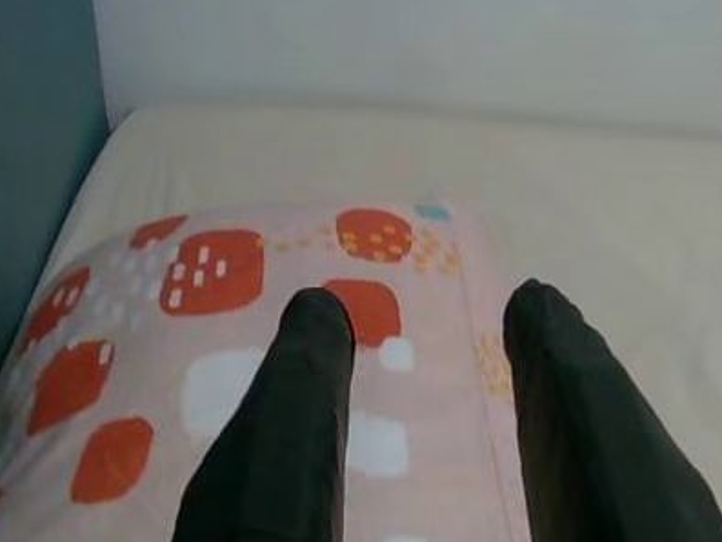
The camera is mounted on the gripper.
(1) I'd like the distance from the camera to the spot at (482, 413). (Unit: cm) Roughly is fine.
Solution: 41 centimeters
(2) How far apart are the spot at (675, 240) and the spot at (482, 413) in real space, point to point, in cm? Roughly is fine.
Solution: 46 centimeters
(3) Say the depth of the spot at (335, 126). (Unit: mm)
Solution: 859 millimeters
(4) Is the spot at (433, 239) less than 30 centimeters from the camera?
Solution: no
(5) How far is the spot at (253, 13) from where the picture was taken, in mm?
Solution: 812 millimeters
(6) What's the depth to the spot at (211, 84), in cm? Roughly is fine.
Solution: 85 centimeters
